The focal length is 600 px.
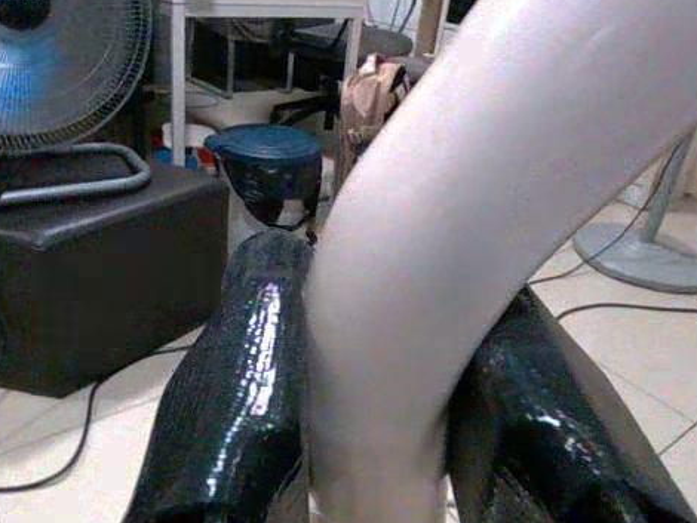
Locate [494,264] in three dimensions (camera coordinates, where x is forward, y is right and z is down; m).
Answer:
(0.062, 0.015, 0.000)

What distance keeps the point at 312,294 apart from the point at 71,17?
942mm

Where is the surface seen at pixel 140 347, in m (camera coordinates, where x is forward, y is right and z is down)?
(1.027, -0.360, 0.148)

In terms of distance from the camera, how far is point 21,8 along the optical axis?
0.78 meters

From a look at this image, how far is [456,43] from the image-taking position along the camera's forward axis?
0.204 feet

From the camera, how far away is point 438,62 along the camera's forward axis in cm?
6.4

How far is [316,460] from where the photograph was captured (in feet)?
0.25

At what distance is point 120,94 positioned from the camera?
36.82 inches

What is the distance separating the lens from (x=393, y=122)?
65 millimetres

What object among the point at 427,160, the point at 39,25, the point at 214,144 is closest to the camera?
the point at 427,160

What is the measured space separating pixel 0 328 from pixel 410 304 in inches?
38.10

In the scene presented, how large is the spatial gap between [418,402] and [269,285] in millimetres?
22

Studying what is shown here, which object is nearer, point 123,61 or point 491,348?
point 491,348

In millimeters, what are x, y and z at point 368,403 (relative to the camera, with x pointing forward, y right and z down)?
(70, 2, 16)

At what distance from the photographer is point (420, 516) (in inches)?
3.26

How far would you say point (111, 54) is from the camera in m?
0.90

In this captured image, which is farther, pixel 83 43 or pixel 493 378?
pixel 83 43

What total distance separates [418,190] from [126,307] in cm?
98.6

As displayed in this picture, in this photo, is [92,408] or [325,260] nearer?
[325,260]

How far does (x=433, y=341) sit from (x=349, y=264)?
1.2 cm

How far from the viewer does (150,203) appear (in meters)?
0.94

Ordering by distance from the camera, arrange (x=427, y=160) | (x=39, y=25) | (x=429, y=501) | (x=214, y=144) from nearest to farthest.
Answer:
(x=427, y=160) < (x=429, y=501) < (x=39, y=25) < (x=214, y=144)

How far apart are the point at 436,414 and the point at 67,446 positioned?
0.93 m
